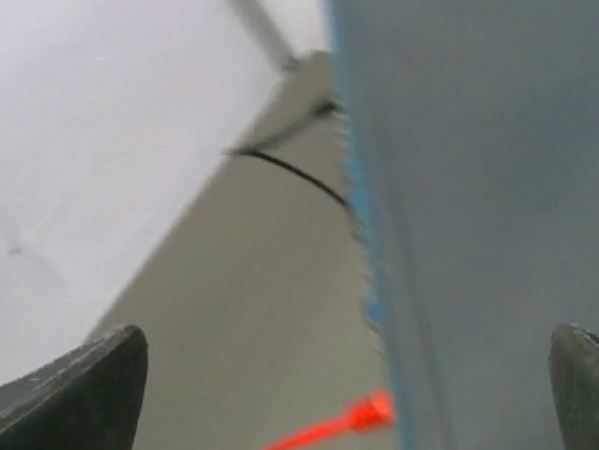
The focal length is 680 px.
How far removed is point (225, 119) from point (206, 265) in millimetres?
291

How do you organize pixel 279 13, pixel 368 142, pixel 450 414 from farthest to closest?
1. pixel 279 13
2. pixel 368 142
3. pixel 450 414

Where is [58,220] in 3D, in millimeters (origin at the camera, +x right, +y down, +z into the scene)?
(-314, -5, 927)

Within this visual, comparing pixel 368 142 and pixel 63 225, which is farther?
pixel 63 225

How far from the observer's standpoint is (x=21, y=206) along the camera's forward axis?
2.931 feet

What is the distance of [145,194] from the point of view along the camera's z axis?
1001mm

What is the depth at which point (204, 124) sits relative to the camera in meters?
1.04

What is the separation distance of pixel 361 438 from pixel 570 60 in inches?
15.90

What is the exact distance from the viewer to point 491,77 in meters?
0.33

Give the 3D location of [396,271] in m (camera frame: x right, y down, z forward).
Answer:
(0.042, 0.020, 0.295)

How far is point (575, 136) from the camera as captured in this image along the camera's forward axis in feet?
0.92

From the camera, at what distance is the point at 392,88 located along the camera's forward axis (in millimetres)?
373

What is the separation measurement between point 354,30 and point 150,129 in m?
0.61

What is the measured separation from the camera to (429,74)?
1.188 feet

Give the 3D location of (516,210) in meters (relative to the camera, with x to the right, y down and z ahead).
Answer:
(0.090, -0.006, 0.276)

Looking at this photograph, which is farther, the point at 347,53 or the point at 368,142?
the point at 347,53

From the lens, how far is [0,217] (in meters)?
0.88

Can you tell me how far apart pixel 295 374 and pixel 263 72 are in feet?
1.85

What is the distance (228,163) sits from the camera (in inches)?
38.56

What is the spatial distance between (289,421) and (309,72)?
553mm

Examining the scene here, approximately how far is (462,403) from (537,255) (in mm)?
65

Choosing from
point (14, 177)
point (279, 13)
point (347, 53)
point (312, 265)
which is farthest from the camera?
point (279, 13)
